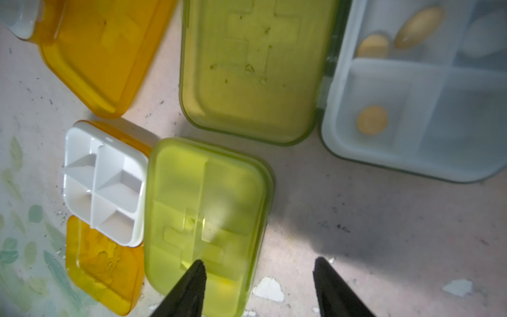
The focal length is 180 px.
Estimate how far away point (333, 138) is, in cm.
7.8
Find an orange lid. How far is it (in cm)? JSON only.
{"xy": [106, 267], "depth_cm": 15.7}
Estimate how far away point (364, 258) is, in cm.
9.9
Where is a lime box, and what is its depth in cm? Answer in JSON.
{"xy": [205, 191], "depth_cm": 9.2}
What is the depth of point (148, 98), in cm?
11.3
